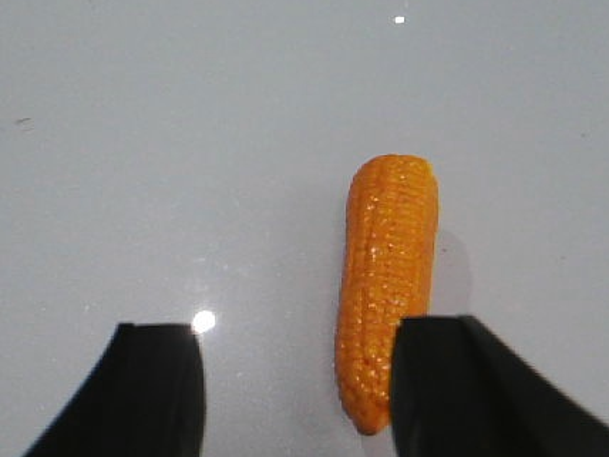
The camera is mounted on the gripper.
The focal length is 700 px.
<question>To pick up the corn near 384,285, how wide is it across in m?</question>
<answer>0.040 m</answer>
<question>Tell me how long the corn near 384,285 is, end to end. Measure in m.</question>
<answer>0.132 m</answer>
